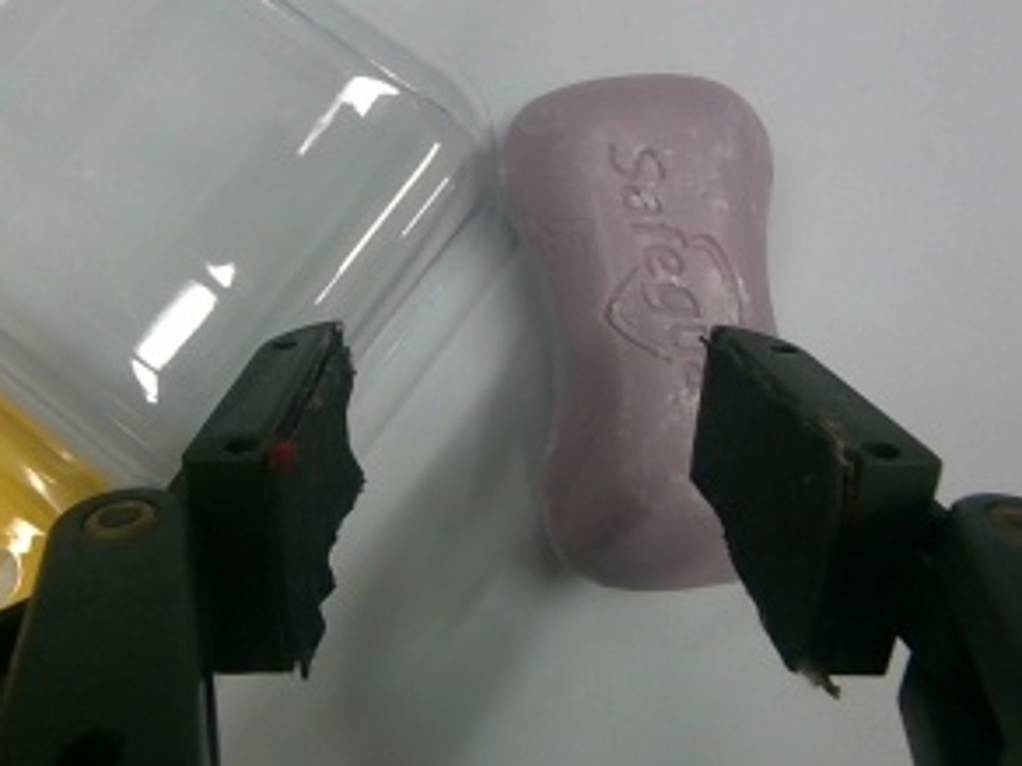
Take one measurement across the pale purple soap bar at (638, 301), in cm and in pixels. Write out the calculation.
Actual size ≈ 8.9 cm
Edges: (638, 78), (638, 585)
Apparent size = 585 − 78 = 507 px
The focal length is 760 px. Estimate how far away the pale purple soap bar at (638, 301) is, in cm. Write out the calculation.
Depth = focal length × actual size ÷ apparent size = 760 × 8.9 ÷ 507 = 13.3 cm
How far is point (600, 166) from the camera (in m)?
0.130
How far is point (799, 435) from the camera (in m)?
0.076
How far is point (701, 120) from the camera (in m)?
0.132
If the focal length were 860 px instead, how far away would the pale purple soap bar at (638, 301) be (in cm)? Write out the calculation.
Depth = focal length × actual size ÷ apparent size = 860 × 8.9 ÷ 507 = 15.1 cm
